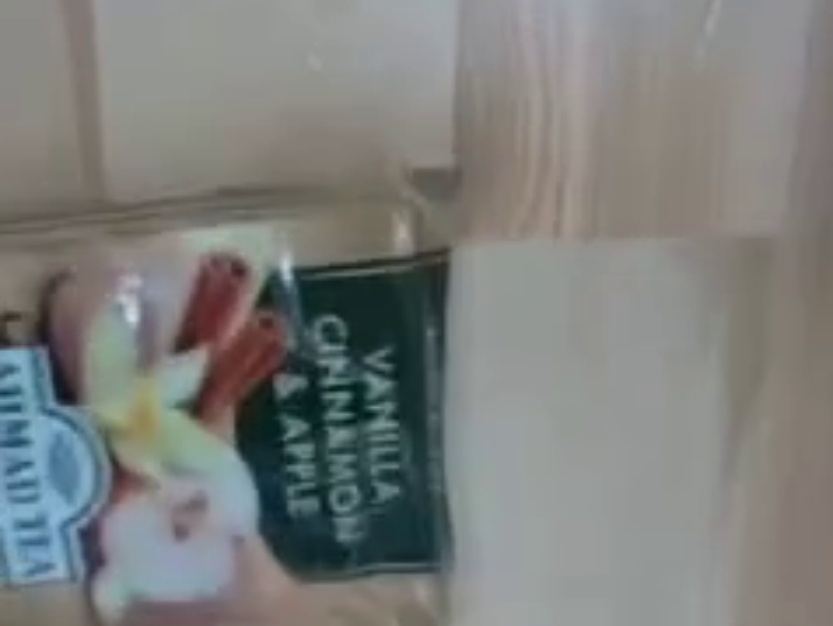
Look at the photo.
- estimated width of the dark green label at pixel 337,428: 2.6 cm
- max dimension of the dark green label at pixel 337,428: 4.2 cm
